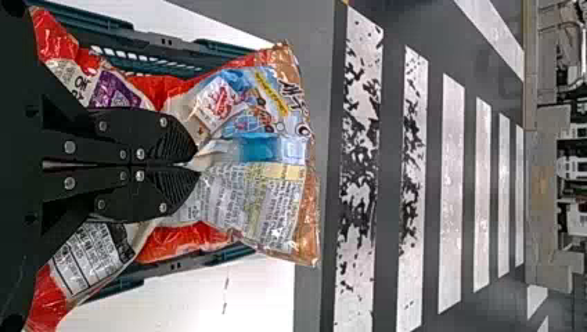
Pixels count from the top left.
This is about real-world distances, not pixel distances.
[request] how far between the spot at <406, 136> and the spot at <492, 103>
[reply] 92 in.
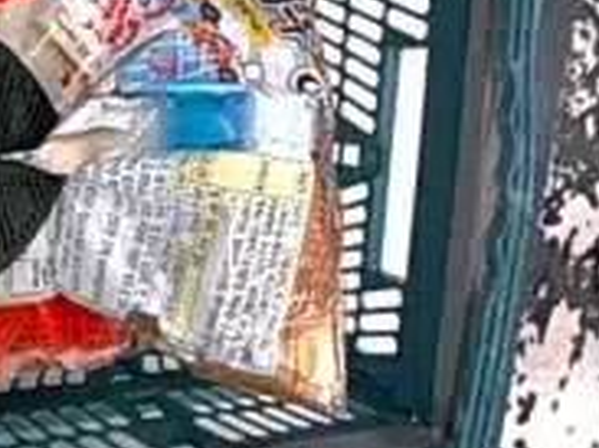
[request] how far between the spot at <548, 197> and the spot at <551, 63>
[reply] 12 in.
